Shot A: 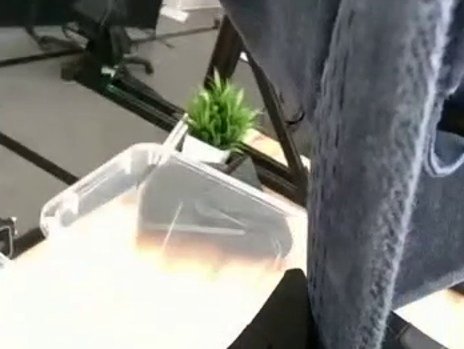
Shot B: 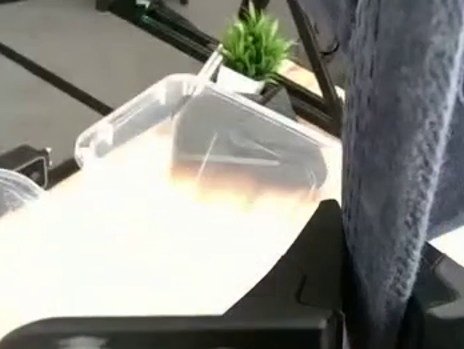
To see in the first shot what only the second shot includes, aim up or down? Down
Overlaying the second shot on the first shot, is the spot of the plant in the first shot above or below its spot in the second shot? Below
